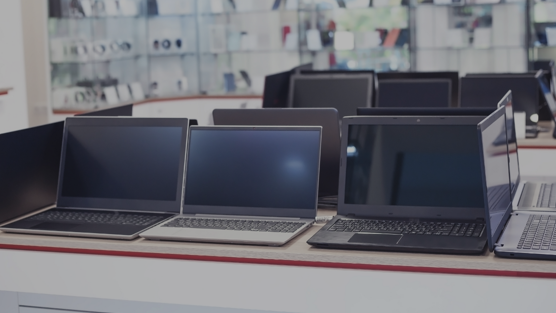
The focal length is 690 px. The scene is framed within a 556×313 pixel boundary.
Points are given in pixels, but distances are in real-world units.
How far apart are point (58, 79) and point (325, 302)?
4653mm

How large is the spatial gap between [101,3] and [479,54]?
3451 millimetres

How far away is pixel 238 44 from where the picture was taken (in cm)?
685

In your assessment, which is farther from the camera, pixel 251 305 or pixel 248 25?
pixel 248 25

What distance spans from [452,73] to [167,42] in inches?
156

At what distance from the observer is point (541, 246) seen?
175 centimetres

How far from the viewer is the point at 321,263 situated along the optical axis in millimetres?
1853

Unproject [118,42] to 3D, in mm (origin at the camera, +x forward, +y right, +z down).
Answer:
(6400, -1486, -1066)

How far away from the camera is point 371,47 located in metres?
6.42

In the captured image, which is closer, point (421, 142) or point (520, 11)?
point (421, 142)

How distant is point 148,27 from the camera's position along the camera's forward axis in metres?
6.83

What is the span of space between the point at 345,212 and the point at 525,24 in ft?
15.1

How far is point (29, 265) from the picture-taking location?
2.11 metres

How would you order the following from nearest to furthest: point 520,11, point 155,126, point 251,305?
point 251,305 < point 155,126 < point 520,11

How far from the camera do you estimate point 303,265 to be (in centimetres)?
187

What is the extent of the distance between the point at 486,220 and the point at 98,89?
4.97 metres

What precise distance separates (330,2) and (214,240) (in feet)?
15.9

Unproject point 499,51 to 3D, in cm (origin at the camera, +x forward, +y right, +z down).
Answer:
(618, 198, -94)

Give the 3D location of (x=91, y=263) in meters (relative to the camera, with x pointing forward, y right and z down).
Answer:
(2.05, -0.56, 0.32)

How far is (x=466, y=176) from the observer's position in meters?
1.99

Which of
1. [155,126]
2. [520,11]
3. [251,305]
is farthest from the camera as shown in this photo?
[520,11]

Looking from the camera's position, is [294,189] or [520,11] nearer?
[294,189]

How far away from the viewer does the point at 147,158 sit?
2299mm
